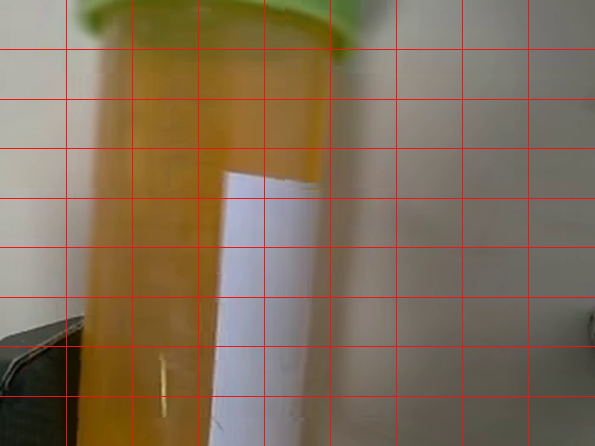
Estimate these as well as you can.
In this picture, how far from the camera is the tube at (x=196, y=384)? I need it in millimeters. Somewhere near 80 mm.
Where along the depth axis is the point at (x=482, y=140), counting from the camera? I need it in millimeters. That's 106 mm.
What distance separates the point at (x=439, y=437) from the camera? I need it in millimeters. It's 105 mm away.
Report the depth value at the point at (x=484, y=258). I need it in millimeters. Estimated at 106 mm.
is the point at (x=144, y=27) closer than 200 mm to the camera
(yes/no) yes
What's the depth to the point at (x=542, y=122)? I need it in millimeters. The depth is 107 mm.
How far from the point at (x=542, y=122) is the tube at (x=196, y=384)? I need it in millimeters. The distance is about 64 mm.
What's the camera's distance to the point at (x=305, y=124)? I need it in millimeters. It's roughly 85 mm from the lens.
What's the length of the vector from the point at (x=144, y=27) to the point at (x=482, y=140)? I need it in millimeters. About 53 mm.
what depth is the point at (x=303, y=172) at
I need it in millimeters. It's about 86 mm away.
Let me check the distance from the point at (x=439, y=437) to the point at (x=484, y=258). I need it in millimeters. ~28 mm
